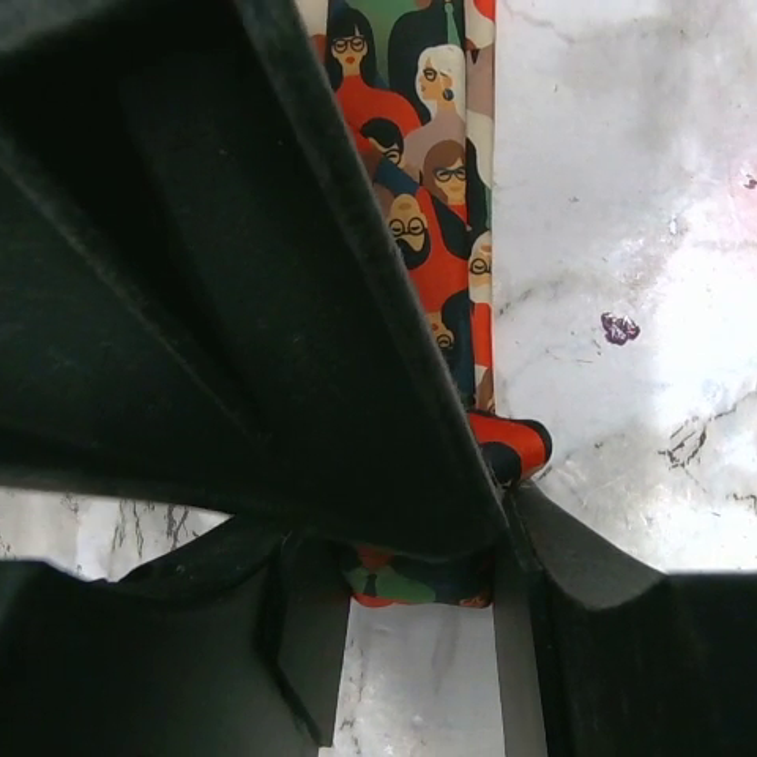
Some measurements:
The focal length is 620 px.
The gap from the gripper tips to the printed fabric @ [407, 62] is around 9.6 centimeters.
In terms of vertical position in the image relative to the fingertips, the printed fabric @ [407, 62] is further up.
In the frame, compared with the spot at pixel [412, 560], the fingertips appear higher.
